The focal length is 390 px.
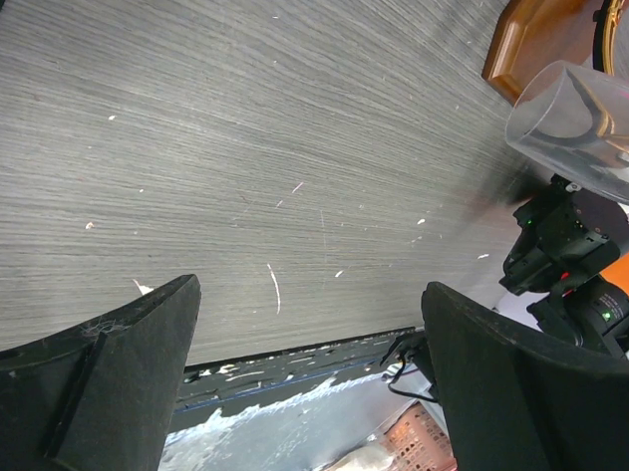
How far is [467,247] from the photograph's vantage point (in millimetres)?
536

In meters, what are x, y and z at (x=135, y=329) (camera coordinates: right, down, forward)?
(-0.045, 0.023, 0.096)

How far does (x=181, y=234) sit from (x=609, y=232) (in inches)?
14.28

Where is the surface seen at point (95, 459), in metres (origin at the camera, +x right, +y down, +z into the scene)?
(-0.047, 0.048, 0.081)

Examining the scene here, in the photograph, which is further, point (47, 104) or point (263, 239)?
point (263, 239)

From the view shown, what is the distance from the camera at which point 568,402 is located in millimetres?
64

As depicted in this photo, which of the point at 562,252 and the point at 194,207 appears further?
the point at 562,252

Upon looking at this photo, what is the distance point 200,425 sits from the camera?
0.44 meters

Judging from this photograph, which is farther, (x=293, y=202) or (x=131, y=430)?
(x=293, y=202)

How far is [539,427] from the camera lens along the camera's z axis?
0.235 feet

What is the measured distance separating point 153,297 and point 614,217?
15.95 inches

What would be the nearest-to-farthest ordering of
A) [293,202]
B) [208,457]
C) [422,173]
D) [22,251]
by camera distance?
[22,251], [293,202], [422,173], [208,457]

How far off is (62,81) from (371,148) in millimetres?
203

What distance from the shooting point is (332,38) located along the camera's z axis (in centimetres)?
22.2

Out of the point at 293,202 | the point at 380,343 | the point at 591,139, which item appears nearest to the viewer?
the point at 591,139

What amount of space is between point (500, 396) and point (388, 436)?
3.624 feet

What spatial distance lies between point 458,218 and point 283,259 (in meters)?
0.24

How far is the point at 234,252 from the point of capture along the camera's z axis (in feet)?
0.96

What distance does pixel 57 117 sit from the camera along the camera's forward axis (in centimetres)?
17.4

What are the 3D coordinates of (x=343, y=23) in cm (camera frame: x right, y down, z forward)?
(1.6, -12.0, 21.9)

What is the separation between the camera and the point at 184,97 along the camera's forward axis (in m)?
0.20

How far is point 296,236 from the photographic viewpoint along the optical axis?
1.052ft

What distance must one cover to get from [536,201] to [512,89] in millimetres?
196
